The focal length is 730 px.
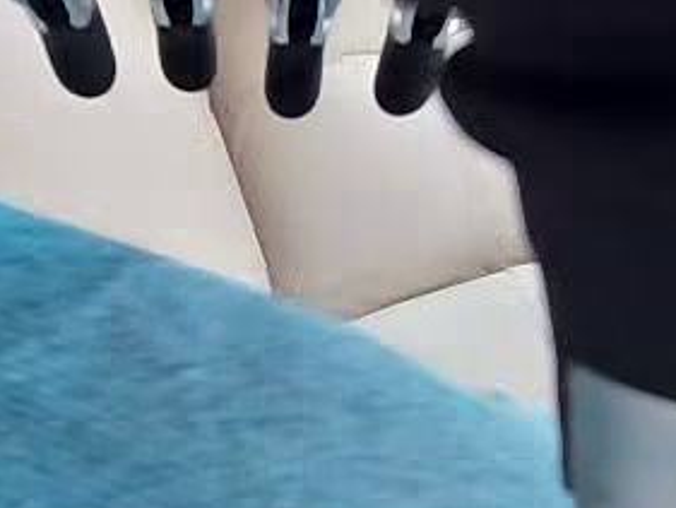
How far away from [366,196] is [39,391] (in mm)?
432

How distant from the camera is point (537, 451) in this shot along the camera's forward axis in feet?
0.417

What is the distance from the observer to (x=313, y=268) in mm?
514

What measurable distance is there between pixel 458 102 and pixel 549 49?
10mm

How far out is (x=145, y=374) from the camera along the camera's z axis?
0.116 meters

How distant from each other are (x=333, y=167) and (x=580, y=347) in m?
0.484

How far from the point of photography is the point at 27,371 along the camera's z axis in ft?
0.370

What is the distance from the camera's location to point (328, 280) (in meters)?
0.511

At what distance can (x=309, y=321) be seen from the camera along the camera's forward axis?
12.9 centimetres

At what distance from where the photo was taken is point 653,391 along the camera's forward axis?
6.1 centimetres

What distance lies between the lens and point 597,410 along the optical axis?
66mm

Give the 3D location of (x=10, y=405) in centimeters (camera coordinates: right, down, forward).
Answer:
(-5.2, 2.4, 11.2)

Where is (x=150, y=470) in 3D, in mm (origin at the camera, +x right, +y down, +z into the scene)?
(-30, 35, 114)

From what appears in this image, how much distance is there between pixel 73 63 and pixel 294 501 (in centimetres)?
9.1

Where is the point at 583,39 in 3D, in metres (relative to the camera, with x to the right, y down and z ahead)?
(0.017, -0.015, 0.051)

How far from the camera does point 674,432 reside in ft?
0.204
